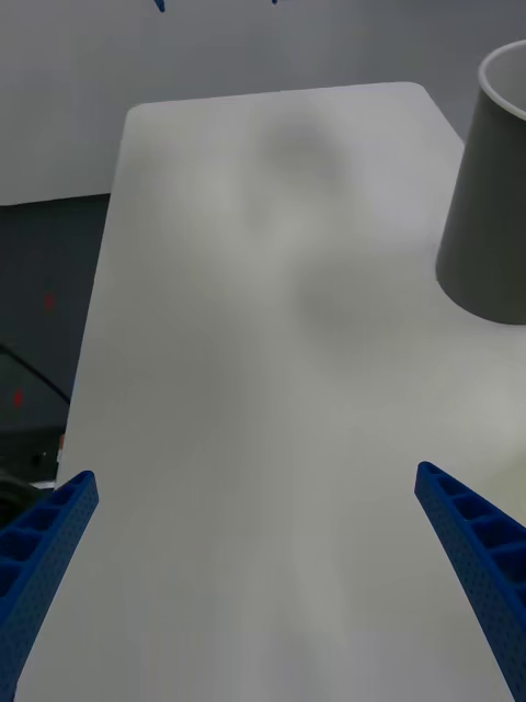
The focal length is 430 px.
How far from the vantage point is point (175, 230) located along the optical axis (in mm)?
624

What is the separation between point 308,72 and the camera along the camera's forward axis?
64.95 inches

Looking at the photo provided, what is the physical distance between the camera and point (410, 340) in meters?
0.497

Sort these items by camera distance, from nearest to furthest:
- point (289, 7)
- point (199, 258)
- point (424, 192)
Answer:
point (199, 258)
point (424, 192)
point (289, 7)

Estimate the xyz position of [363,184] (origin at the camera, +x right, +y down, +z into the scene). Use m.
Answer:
(0.166, -0.270, 0.681)

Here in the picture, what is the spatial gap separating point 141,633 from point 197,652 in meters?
0.046

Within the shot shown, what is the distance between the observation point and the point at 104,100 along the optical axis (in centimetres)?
163.1

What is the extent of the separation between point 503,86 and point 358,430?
379 millimetres

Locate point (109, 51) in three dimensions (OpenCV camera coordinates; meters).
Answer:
(-0.528, -1.072, 1.503)

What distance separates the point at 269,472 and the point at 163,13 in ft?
5.465

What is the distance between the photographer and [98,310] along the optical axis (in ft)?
1.747

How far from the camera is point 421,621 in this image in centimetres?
33.4

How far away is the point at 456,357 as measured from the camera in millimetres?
480

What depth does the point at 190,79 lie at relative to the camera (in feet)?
5.288

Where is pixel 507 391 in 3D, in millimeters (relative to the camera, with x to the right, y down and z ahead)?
(263, 38, 451)

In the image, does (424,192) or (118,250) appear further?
(424,192)

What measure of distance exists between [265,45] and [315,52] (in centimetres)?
18.9

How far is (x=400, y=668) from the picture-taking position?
1.037 ft

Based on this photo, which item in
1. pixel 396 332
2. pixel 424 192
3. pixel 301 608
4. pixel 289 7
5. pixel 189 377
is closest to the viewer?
pixel 301 608

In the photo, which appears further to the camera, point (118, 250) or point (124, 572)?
point (118, 250)

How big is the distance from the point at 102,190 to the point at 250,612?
1976 mm

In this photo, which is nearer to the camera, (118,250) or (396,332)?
(396,332)

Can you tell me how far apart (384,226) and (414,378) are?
0.855 feet
